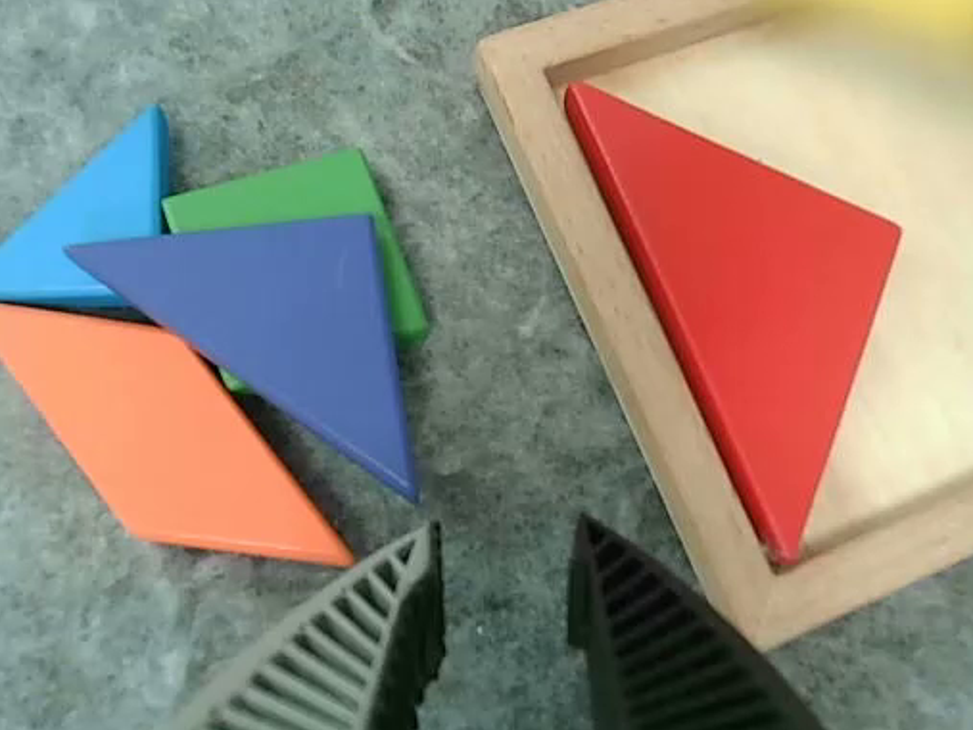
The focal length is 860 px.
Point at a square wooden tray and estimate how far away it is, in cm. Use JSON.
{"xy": [528, 145], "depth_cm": 15.4}
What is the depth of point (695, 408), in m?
0.148
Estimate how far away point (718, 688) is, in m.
0.091
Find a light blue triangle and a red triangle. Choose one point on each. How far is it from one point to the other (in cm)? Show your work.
Light blue triangle: at (87, 212), depth ≈ 13.8 cm
Red triangle: at (739, 298), depth ≈ 14.9 cm
Difference in the image plane ≈ 10.7 cm
Depth difference = 14.9 − 13.8 = 1.1 cm
Total distance = √(difference in the image plane² + depth difference²) = √(10.7² + 1.1²) = 10.8 cm
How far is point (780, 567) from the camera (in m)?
0.145
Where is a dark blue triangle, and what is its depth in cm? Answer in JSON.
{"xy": [279, 317], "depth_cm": 13.1}
